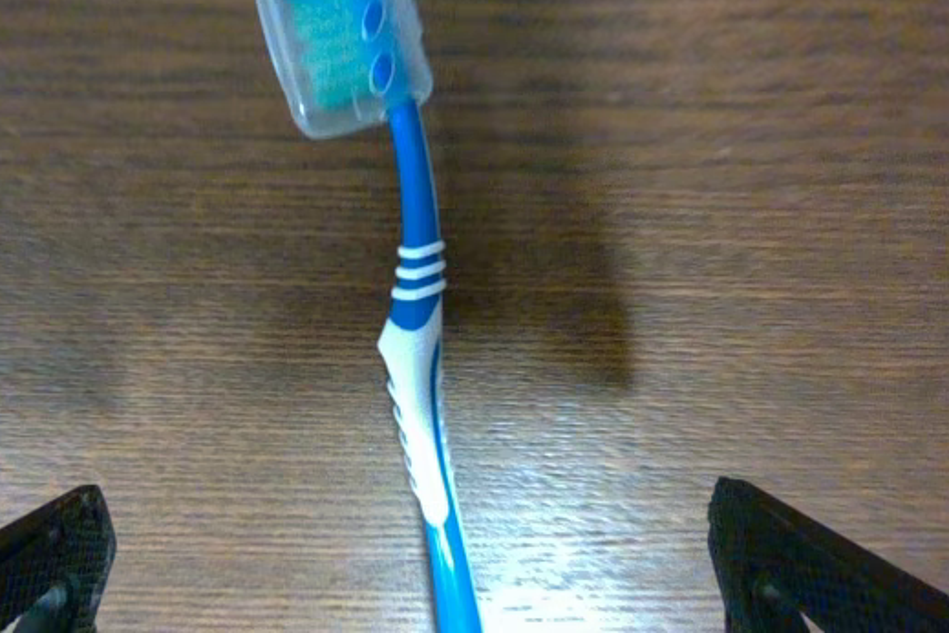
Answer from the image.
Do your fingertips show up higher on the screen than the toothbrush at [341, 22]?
No.
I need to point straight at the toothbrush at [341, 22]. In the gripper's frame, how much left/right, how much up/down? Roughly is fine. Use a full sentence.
To center the toothbrush at [341, 22] on the tool axis, the gripper moves 1 cm to the left and 7 cm up.
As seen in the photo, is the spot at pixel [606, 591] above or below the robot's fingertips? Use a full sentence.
In the photo, the spot at pixel [606, 591] is below the robot's fingertips.
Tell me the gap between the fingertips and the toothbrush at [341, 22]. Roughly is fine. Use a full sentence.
Right now, the toothbrush at [341, 22] is 8 cm from the gripper tips.
